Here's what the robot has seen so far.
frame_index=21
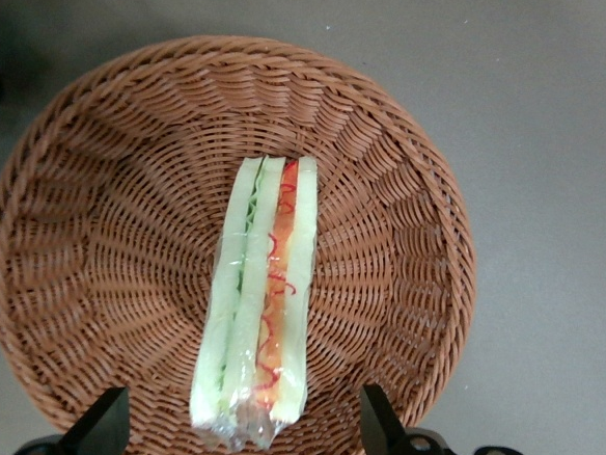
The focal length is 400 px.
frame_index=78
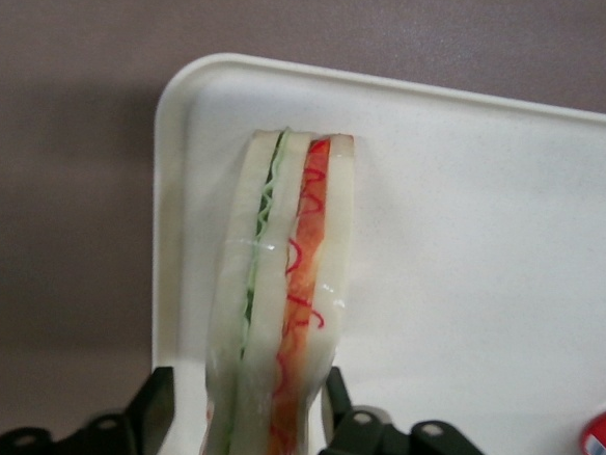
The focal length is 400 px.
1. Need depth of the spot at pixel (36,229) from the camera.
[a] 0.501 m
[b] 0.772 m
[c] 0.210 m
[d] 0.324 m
c
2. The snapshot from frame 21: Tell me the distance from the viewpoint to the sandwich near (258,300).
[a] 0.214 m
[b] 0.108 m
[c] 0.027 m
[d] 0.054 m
a
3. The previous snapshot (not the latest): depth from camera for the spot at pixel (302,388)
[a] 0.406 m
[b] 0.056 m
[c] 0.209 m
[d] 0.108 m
c
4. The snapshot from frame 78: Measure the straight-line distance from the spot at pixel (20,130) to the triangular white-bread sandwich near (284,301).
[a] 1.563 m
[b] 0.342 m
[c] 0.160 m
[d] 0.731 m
c
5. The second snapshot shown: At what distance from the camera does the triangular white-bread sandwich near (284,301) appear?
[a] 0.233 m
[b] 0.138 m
b
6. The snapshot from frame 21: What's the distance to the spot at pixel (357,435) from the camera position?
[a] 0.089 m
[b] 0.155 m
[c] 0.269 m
c
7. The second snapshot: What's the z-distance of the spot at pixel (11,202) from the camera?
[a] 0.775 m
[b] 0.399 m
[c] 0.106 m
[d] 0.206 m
d
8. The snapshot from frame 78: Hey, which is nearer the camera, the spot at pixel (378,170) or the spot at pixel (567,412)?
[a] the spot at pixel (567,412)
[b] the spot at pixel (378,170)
b
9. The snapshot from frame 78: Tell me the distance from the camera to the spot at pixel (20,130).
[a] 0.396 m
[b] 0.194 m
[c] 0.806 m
b
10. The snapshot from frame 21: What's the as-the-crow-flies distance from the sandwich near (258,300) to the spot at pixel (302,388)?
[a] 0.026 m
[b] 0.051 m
b
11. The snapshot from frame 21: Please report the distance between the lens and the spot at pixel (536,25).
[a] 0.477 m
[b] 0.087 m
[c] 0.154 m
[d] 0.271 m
d
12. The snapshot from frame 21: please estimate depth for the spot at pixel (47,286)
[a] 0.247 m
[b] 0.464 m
a
